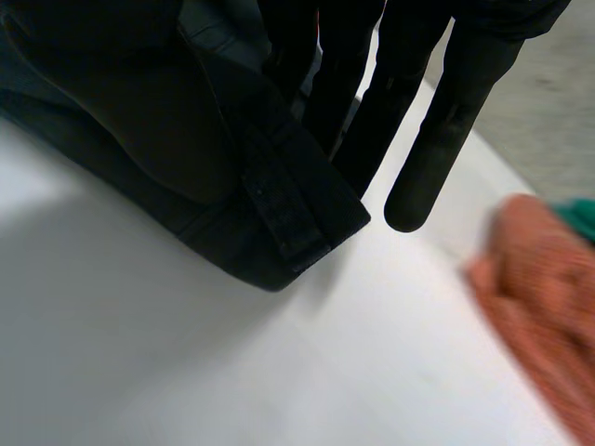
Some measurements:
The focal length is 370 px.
the depth at point (x=493, y=89)?
A. 0.332 m
B. 0.547 m
C. 0.901 m
D. 0.201 m
=> B. 0.547 m
What margin of depth does point (x=346, y=263) have over point (x=32, y=198)?
A. 0.109 m
B. 0.075 m
=> B. 0.075 m
Compute the depth of point (x=162, y=427) in camera coordinates.
A. 0.454 m
B. 0.218 m
C. 0.105 m
=> C. 0.105 m
Is point (x=137, y=204) less than 0.08 m out from the lens?
A. No
B. Yes
=> A. No
Which sits in front relative to the camera, point (x=529, y=60) or point (x=441, y=428)?
A. point (x=529, y=60)
B. point (x=441, y=428)
=> B. point (x=441, y=428)
If you measured straight from point (x=493, y=89) to point (x=346, y=263) with a ruler, what would you get?
A. 0.255 m
B. 0.495 m
=> B. 0.495 m
